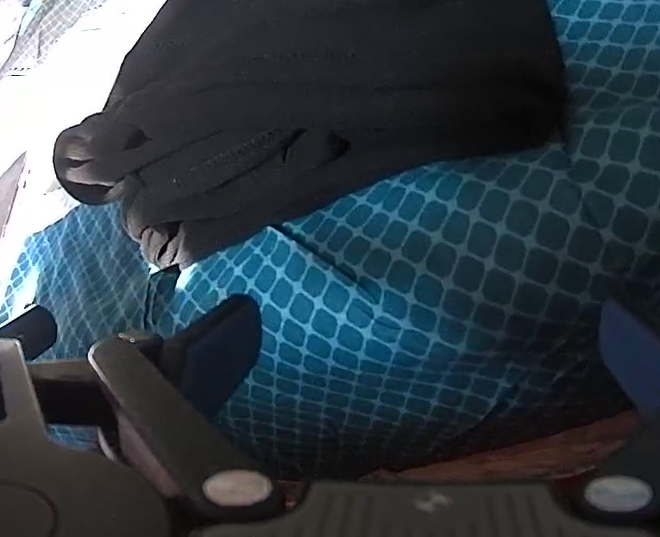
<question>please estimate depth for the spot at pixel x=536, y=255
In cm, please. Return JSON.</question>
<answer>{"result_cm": 18.3}</answer>
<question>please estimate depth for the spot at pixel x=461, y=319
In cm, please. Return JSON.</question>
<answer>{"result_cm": 18.9}</answer>
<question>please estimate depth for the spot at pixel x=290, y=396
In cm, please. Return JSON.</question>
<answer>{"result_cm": 22.0}</answer>
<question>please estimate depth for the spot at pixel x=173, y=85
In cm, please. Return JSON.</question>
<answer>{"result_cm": 24.0}</answer>
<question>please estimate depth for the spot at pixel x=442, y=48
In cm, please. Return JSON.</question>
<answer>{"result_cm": 18.9}</answer>
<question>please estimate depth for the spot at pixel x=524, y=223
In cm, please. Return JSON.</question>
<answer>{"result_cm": 18.8}</answer>
